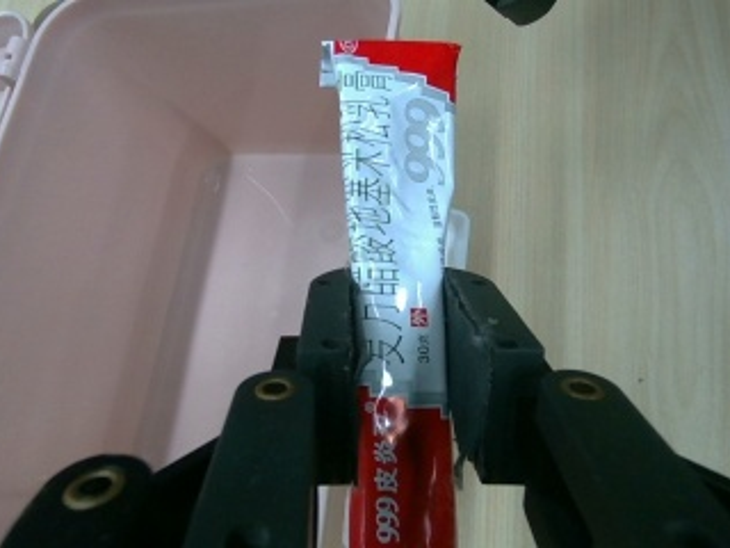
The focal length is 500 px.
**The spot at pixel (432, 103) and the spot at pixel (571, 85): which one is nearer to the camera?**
I'd say the spot at pixel (432, 103).

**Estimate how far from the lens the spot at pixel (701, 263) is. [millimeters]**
It's 245 millimeters away.

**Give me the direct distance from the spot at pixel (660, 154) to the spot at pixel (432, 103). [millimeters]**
Somewhere around 225 millimeters.

